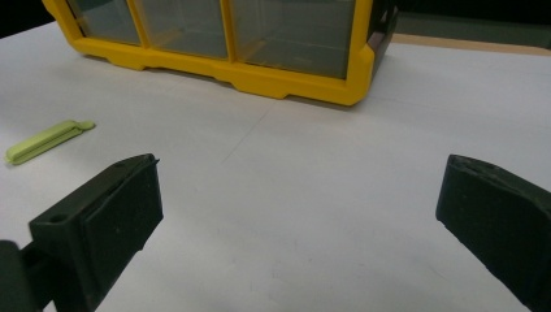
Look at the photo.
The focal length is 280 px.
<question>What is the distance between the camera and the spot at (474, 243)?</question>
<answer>7.6 centimetres</answer>
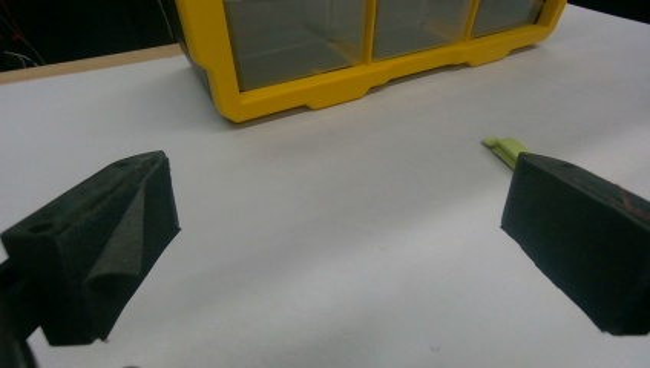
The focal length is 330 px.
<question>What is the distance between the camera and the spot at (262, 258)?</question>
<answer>17.6 centimetres</answer>
